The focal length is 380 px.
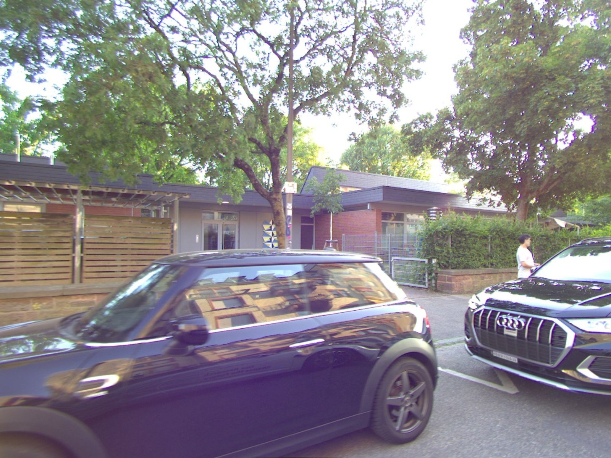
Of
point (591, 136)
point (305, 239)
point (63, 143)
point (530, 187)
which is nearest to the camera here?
point (63, 143)

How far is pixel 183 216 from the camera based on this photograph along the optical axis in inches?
759

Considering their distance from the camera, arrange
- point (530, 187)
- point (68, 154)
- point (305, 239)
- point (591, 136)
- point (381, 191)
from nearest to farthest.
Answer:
point (68, 154) → point (591, 136) → point (530, 187) → point (381, 191) → point (305, 239)

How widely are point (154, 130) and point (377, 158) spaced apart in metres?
58.8

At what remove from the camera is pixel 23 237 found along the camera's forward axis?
7318mm

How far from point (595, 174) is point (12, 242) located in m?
18.2

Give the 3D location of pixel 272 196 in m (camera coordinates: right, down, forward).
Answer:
(-0.82, -0.77, 9.34)

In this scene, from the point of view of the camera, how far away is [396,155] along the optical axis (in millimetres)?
64821

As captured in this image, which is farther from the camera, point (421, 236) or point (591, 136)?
point (591, 136)

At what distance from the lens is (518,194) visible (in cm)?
1526

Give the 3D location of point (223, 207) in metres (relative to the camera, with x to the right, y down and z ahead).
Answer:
(-4.53, -1.13, 20.60)

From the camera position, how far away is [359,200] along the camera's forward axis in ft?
64.2

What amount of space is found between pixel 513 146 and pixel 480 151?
2.93 meters

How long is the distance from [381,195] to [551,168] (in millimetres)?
6807

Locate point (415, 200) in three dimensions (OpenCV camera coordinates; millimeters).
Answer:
(5574, -1400, 19199)

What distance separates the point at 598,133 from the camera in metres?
12.1

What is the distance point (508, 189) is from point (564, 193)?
10.4 feet

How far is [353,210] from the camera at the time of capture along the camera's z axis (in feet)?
66.3

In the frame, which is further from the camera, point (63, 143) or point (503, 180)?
point (503, 180)

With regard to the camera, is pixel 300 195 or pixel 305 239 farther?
pixel 305 239

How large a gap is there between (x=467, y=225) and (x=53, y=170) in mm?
14475

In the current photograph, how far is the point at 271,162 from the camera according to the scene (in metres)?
9.22

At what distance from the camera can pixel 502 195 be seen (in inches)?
652
